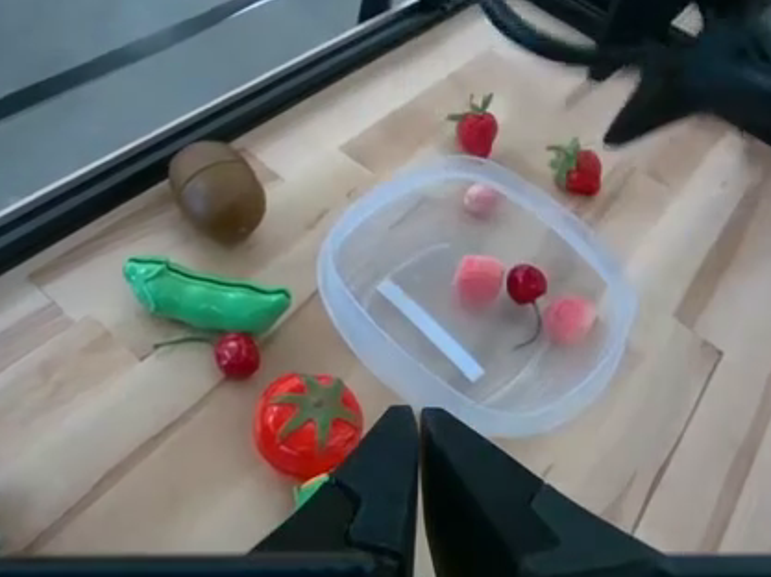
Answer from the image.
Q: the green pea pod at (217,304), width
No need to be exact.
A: That'd be about 3 cm.
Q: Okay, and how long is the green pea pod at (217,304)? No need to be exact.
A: 8 cm end to end.
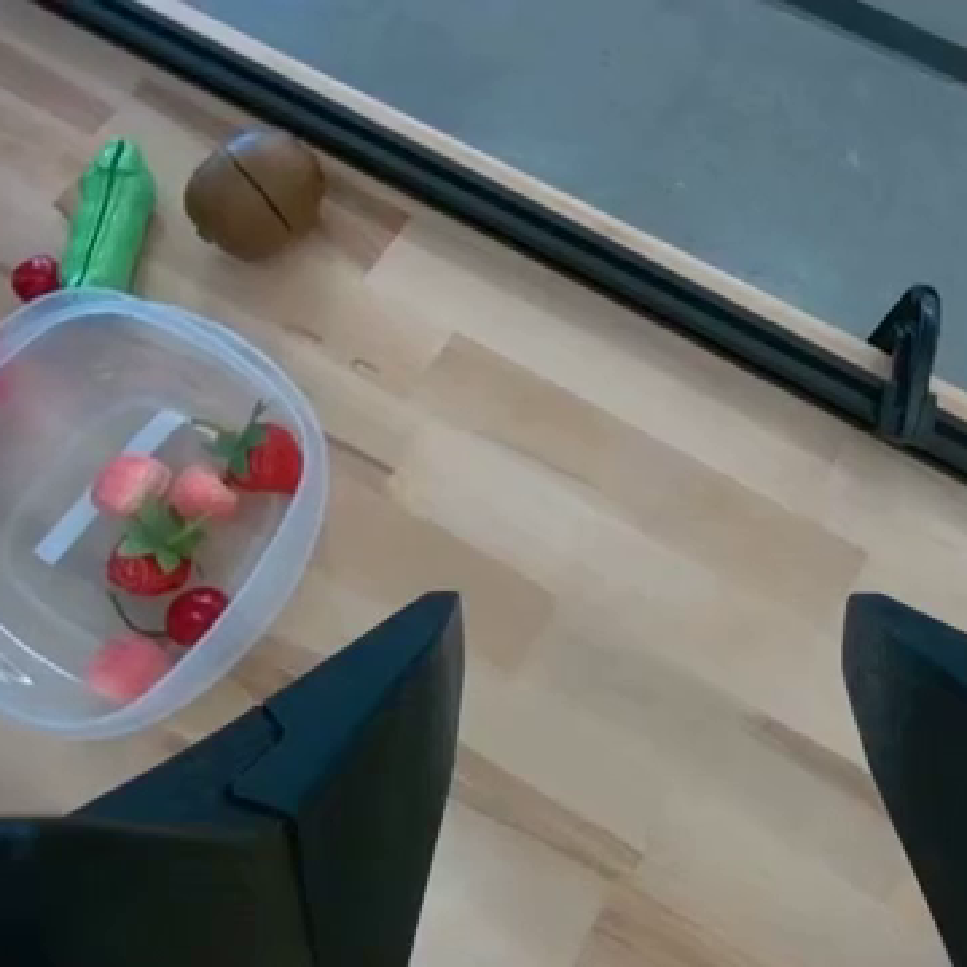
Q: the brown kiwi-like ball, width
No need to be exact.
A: That'd be about 7 cm.
